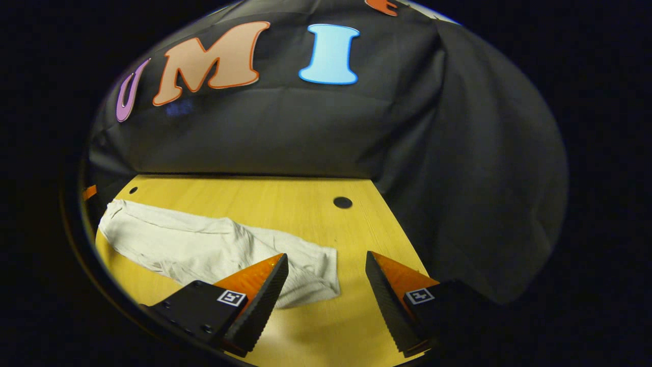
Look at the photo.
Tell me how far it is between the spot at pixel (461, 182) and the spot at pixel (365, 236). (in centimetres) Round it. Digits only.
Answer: 35
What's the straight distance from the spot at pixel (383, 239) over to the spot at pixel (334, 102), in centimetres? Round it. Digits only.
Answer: 38
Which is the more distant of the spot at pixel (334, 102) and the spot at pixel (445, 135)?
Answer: spot at pixel (445, 135)
